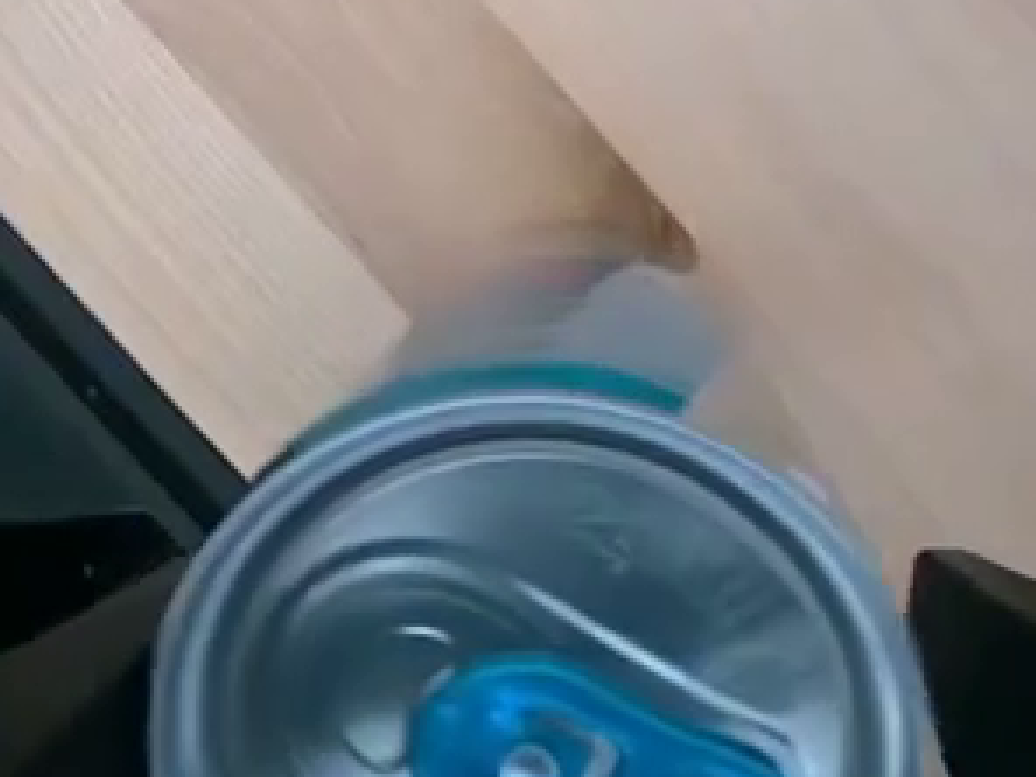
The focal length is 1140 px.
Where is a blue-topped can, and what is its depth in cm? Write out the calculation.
Location: (533, 740)
Opposite edges: (166, 635), (904, 635)
Size in pixels = 904 − 166 = 738 px
Actual size ≈ 5.5 cm
Depth = focal length × actual size / size in pixels = 1140 × 5.5 / 738 = 8.5 cm
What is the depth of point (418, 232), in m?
0.20
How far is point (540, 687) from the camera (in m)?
0.09
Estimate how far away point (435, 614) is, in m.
0.09
